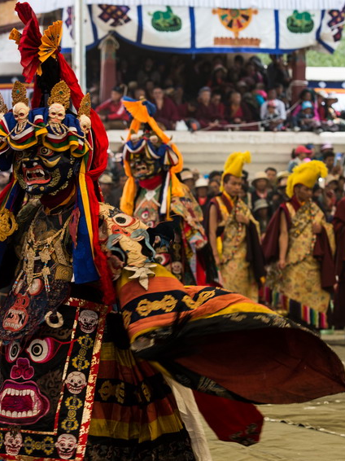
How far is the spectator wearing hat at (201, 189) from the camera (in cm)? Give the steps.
Edge pixels: (201, 176), (203, 206)
Physical size ≈ 36.8 cm
Size in the image = √((203 − 201)² + (206 − 176)²) = 30 px
Focal length ≈ 1210 px
Distance from the camera = focal length × physical size ÷ size in the image = 1210 × 36.8 ÷ 30 = 1484.3 cm
